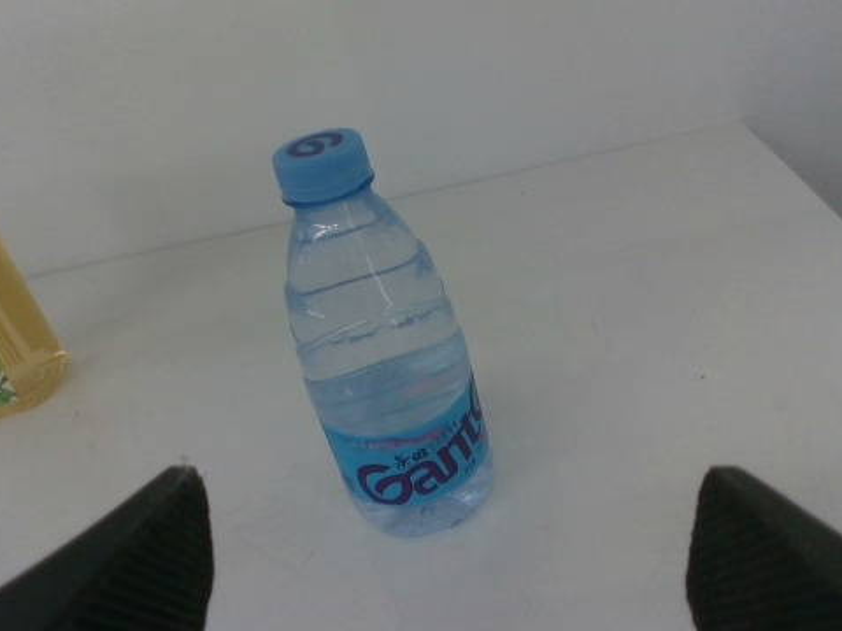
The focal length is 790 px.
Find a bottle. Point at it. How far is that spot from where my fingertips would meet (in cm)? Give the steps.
Where the fingertips would meet: at (446, 533), depth: about 11.9 cm
Bottle: at (371, 316), depth: about 27.8 cm
Forward = object depth - fingertip depth = 27.8 - 11.9 = 15.9 cm
Right of the fingertips: about -1.7 cm
Down from the fingertips: about -3.3 cm
Distance = sqrt(forward^2 + right^2 + down^2) = sqrt(15.9^2 + (-1.7)^2 + (-3.3)^2) = 16.3 cm
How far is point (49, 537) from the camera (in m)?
0.377
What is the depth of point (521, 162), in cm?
63.1
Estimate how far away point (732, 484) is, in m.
0.107
